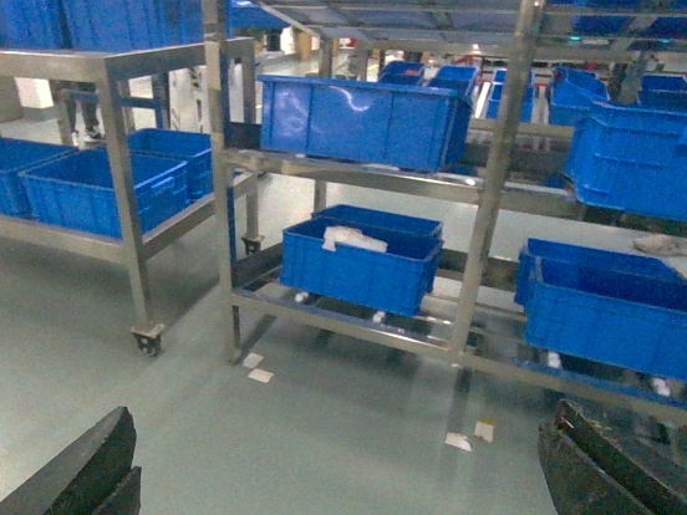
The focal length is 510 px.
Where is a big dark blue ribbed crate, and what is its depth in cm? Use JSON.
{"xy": [367, 122], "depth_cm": 116.5}
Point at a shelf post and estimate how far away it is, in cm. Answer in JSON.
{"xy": [528, 29], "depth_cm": 91.3}
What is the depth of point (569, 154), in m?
1.121
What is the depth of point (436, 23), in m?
1.341
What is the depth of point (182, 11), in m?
1.514
